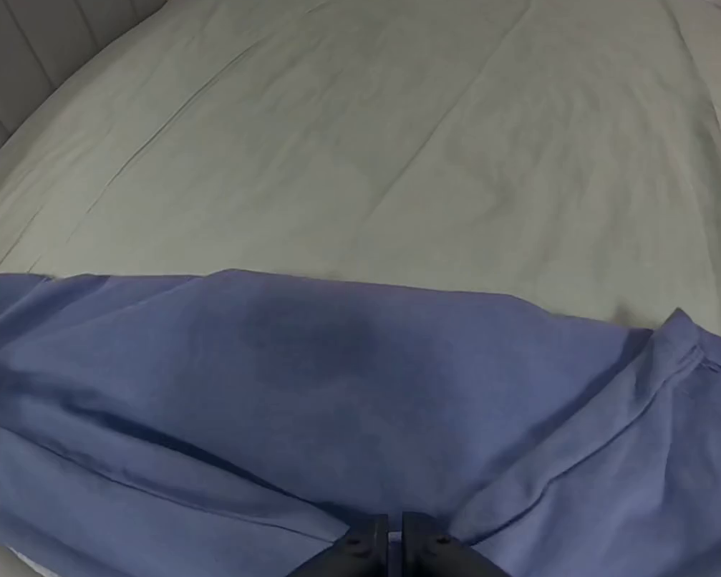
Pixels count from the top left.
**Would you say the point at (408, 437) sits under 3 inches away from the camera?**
nope

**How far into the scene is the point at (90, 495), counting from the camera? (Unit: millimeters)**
~171 millimeters

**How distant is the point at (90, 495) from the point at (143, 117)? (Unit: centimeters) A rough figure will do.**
~38 centimeters

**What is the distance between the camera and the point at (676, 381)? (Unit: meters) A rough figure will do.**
~0.15 meters

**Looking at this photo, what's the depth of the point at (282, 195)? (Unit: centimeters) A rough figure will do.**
~27 centimeters

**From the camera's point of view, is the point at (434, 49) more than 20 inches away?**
nope

